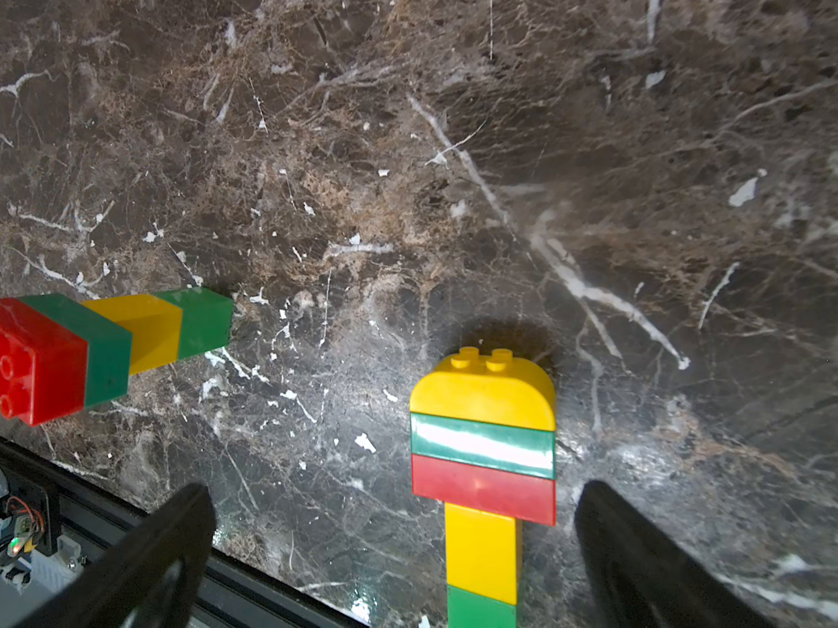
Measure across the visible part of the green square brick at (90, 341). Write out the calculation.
Actual size ≈ 6.1 cm
Edge pixels: (62, 295), (123, 395)
Apparent size = √((123 − 62)² + (395 − 295)²) = 117 px
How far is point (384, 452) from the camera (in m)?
0.225
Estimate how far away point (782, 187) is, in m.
0.144
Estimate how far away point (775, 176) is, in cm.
14.4
